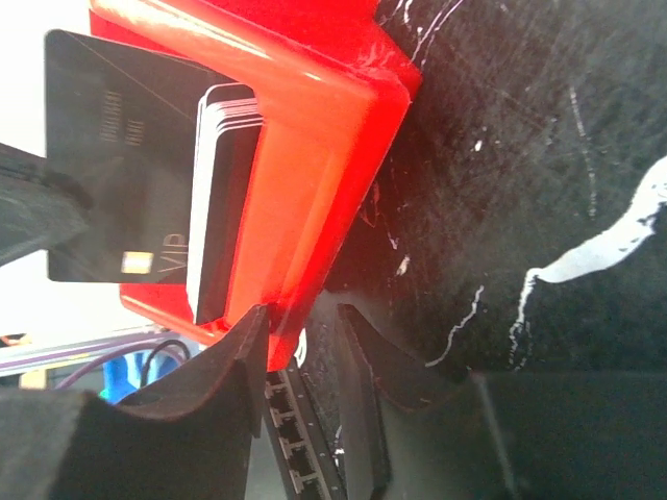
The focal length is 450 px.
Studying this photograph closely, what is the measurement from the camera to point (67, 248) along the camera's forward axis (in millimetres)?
132

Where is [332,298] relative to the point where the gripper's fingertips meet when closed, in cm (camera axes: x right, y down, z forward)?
(1.0, -0.1, 3.4)

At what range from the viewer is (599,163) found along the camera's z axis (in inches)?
3.18

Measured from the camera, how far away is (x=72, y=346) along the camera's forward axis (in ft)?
2.07

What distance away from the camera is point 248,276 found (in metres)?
0.14

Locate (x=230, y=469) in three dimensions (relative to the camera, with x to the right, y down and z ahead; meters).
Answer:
(-0.018, 0.037, 0.075)

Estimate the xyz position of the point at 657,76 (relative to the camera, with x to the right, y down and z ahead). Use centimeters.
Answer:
(4.9, -2.7, 7.2)

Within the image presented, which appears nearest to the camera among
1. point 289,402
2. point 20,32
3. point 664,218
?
point 664,218

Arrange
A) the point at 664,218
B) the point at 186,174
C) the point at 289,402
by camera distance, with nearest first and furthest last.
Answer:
the point at 664,218, the point at 186,174, the point at 289,402

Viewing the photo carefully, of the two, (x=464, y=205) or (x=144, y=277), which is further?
(x=144, y=277)

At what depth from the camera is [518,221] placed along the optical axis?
97 millimetres

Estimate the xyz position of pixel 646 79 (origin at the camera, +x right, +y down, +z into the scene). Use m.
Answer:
(0.049, -0.027, 0.073)

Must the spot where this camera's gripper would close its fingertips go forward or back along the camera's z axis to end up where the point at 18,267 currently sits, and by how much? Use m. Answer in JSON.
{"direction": "forward", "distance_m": 0.398}

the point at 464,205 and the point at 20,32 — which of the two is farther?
the point at 20,32

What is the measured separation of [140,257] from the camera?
0.470ft

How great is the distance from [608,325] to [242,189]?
0.279 ft

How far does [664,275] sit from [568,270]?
16 mm

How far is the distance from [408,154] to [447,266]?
3.4cm

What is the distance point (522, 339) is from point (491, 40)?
0.212 feet

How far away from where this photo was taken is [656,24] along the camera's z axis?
0.233 ft

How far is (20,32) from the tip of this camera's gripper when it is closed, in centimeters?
39.3

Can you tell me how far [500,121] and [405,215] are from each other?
41 mm

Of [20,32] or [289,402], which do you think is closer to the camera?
[289,402]

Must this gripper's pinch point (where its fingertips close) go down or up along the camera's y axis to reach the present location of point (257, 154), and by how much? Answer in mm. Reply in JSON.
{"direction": "up", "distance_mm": 44}

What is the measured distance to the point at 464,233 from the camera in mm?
112

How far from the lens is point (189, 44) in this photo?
0.311 feet

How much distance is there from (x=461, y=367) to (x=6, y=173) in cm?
13.1
